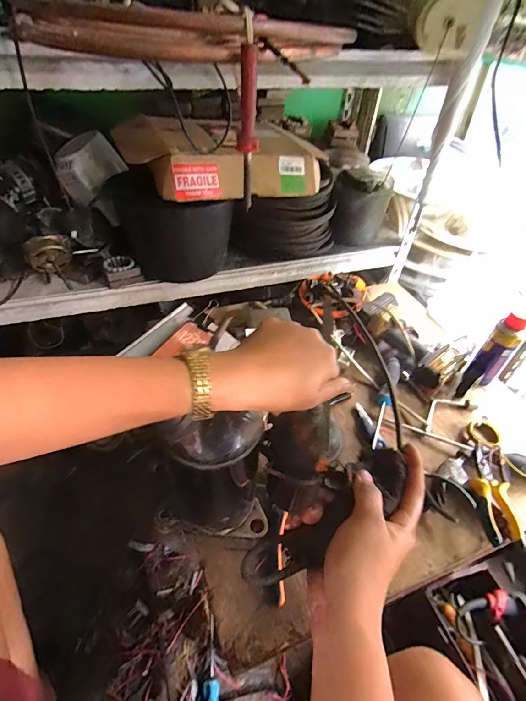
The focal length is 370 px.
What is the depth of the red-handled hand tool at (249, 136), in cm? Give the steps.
Edge pixels: (248, 44), (246, 209)
True size parallel to the image plane: about 21.0 cm
Apparent size = sqrt((248 - 246)^2 + (209 - 44)^2) = 165 px
Depth = focal length * true size / apparent size = 370 * 21.0 / 165 = 47.1 cm
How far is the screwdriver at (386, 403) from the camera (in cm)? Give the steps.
Edge pixels: (395, 356), (374, 448)
True size parallel to the image plane: about 17.7 cm
Apparent size = sqrt((395 - 374)^2 + (448 - 356)^2) = 94 px
Depth = focal length * true size / apparent size = 370 * 17.7 / 94 = 69.7 cm
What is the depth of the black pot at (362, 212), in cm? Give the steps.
Edge pixels: (361, 167), (361, 247)
True size parallel to the image plane: about 19.5 cm
Apparent size = 247 - 167 = 80 px
Depth = focal length * true size / apparent size = 370 * 19.5 / 80 = 90.2 cm
